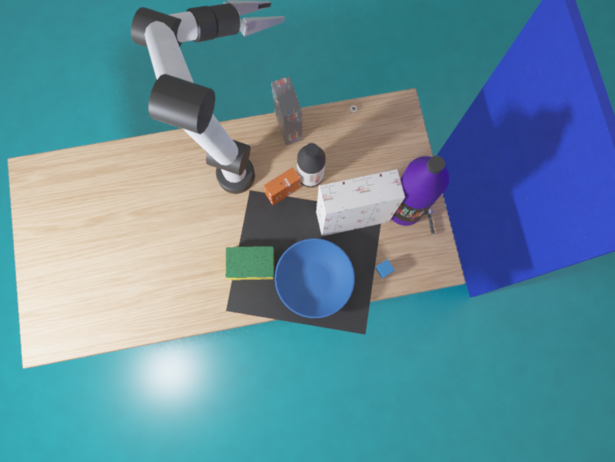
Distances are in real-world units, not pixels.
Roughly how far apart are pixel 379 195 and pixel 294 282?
306 mm

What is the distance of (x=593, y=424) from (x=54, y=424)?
5.860 ft

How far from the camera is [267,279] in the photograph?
124.2cm

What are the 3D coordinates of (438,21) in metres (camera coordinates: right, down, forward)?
(0.516, -0.821, 2.116)

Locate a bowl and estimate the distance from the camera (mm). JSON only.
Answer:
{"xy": [314, 278], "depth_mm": 1243}

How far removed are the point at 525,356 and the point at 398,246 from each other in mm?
872

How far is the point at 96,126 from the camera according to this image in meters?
2.006

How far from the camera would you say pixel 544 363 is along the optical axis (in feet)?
6.011

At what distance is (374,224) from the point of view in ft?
4.170

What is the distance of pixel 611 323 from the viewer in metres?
1.863

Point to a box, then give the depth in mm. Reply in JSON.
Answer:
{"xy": [287, 110], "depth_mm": 1160}

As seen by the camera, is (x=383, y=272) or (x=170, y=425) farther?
(x=170, y=425)

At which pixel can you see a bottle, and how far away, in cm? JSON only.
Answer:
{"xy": [310, 165], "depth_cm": 116.7}

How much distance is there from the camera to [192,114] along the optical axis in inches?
30.24

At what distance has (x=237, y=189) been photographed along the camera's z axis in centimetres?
125.9

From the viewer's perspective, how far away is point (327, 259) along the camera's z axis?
1.247 m

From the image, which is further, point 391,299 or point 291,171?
point 391,299

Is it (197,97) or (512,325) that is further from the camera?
(512,325)

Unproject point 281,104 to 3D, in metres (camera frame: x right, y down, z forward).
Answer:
(-0.056, -0.273, 1.163)

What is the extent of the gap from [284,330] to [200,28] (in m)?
1.097
